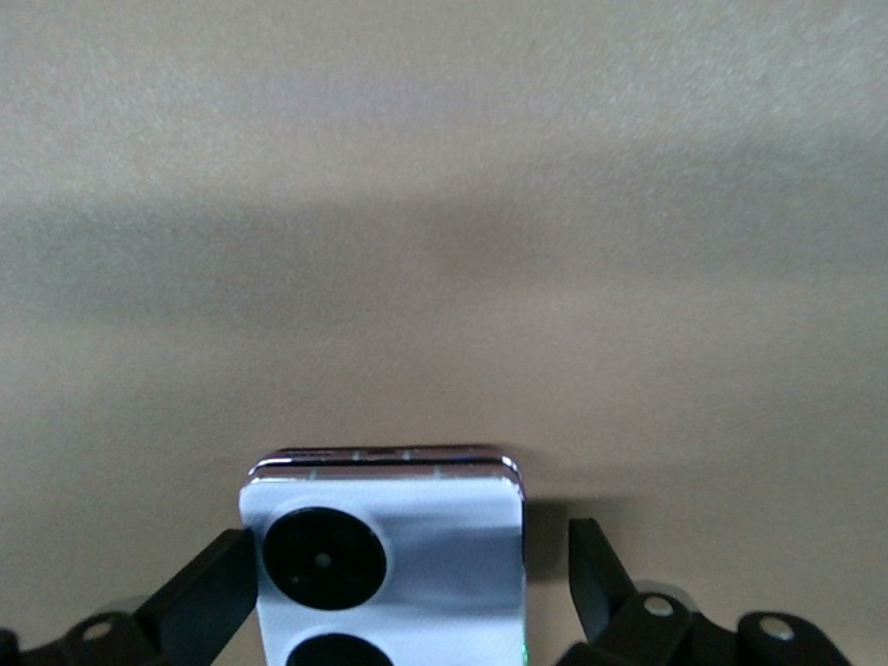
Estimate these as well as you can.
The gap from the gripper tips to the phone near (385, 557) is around 3 cm.
